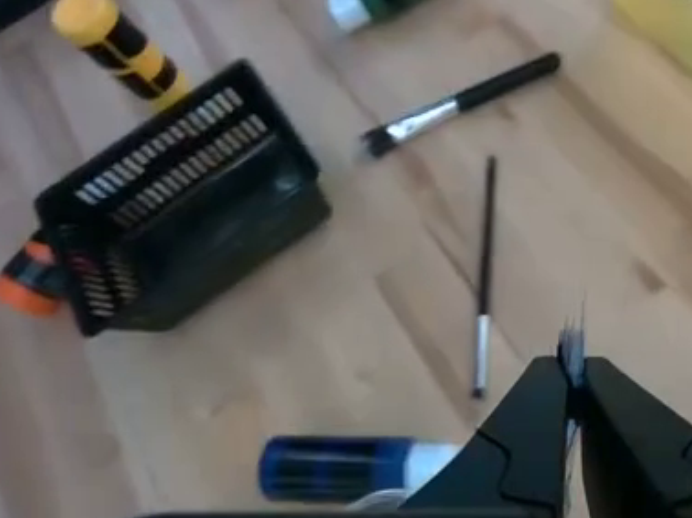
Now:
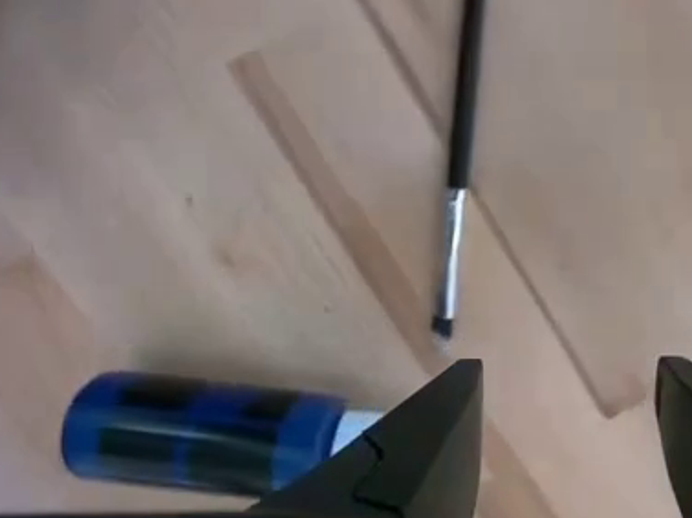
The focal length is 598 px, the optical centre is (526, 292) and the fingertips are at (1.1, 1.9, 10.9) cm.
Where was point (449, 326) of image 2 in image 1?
[480, 393]
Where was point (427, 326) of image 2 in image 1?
[467, 396]
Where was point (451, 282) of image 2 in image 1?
[481, 368]
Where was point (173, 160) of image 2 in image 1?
[339, 328]
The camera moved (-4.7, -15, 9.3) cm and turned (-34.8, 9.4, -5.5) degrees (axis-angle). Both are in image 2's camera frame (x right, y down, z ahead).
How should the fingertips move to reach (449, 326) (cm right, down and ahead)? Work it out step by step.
Same point in image 1: (480, 393)
Lens distortion: small
With the camera's turn undone = (480, 393) rotated by (34.8, -9.4, 5.5) degrees = (375, -4)
Disparity in y = -4 − 326 = -330 px
Pixels from centre = -4 − 292 = -296 px
Depth = (focal length × move down − pixels from centre × move ahead) ÷ disparity = (598 × (-15) − (-296) × 9.3) ÷ (-330) = (-8970 − (-2752.8)) ÷ (-330) = -6217.2 ÷ (-330) = 18.8 cm
Right of the camera = (x − centre x) × depth ÷ focal length = (449 − 526) × 18.8 ÷ 598 = -2.4 cm
Down from the camera = (y − centre y) × depth ÷ focal length = (326 − 292) × 18.8 ÷ 598 = 1.1 cm
From the fingertips = (right, down, depth) − fingertips = (-2.4, 1.1, 18.8) − (1.1, 1.9, 10.9) = (-3.5, -0.8, 7.9) cm
Would the fingertips close on that exact spot? no
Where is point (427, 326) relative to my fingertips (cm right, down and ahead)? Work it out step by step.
Same point in image 1: (467, 396)
Lens distortion: small
With the camera's turn undone = (467, 396) rotated by (34.8, -9.4, 5.5) degrees = (360, -2)
Disparity in y = -2 − 326 = -328 px
Pixels from centre = -2 − 292 = -294 px
Depth = (focal length × move down − pixels from centre × move ahead) ÷ disparity = (598 × (-15) − (-294) × 9.3) ÷ (-328) = (-8970 − (-2734.2)) ÷ (-328) = -6235.8 ÷ (-328) = 19.0 cm
Right of the camera = (x − centre x) × depth ÷ focal length = (427 − 526) × 19.0 ÷ 598 = -3.1 cm
Down from the camera = (y − centre y) × depth ÷ focal length = (326 − 292) × 19.0 ÷ 598 = 1.1 cm
From the fingertips = (right, down, depth) − fingertips = (-3.1, 1.1, 19.0) − (1.1, 1.9, 10.9) = (-4.2, -0.8, 8.1) cm
Would the fingertips close on that exact spot? no
